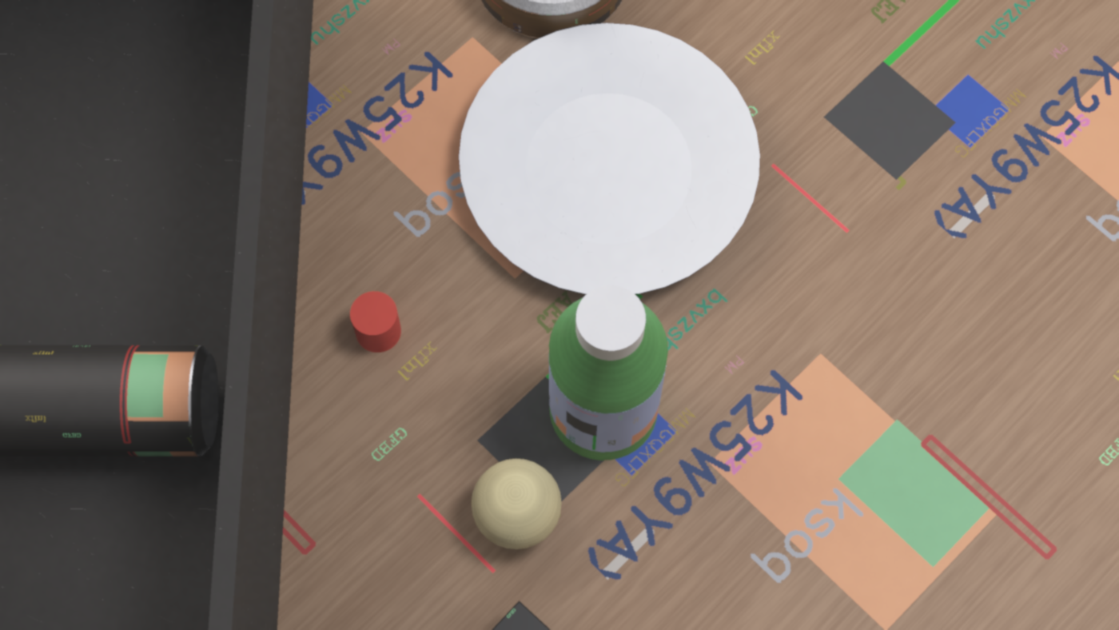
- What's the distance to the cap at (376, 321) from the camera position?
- 88.8 centimetres or so.
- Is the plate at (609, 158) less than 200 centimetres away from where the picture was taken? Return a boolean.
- true
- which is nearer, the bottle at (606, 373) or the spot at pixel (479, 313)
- Looks like the bottle at (606, 373).
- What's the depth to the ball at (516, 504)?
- Approximately 84.0 centimetres.
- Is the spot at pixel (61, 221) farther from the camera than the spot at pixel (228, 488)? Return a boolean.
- true
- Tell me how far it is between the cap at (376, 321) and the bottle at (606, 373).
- approx 14.6 centimetres
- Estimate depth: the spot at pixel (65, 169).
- 94.3 centimetres from the camera.
